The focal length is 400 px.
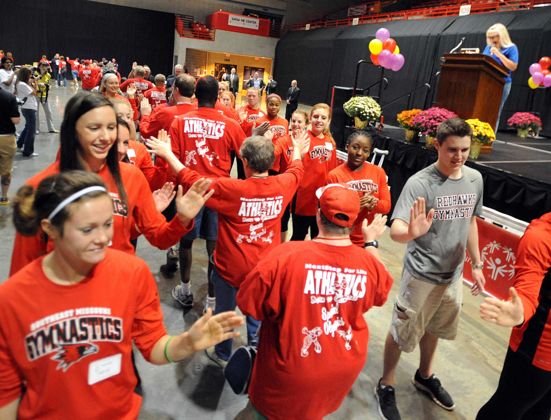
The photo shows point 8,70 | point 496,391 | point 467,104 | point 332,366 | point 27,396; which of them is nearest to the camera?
point 27,396

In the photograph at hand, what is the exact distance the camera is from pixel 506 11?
1259 centimetres

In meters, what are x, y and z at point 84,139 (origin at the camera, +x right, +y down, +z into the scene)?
(-0.84, -0.31, 1.75)

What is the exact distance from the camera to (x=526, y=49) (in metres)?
11.5

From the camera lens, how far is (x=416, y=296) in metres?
2.67

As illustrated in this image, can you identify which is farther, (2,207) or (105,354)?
(2,207)

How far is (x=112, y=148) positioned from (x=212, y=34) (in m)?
26.6

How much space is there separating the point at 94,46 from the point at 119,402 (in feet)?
104

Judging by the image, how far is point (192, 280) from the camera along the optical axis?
427 centimetres

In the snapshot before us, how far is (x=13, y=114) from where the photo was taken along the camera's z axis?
5.31 meters

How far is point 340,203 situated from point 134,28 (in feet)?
102

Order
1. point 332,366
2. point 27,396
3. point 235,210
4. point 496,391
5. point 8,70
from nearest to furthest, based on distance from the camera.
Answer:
point 27,396
point 332,366
point 496,391
point 235,210
point 8,70

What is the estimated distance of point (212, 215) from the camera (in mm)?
3703

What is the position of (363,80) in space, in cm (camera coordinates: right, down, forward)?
(412, -605, 1881)

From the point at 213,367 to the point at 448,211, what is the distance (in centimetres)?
201

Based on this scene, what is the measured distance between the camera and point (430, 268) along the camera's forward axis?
8.61ft

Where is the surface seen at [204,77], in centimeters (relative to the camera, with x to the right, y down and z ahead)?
(-66, -123, 374)

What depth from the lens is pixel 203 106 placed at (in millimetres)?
3705

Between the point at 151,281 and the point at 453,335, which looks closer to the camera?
the point at 151,281

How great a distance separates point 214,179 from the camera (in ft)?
8.67

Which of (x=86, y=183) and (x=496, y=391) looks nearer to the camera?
(x=86, y=183)

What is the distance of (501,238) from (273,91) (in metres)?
15.4

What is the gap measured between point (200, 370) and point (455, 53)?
19.4 feet
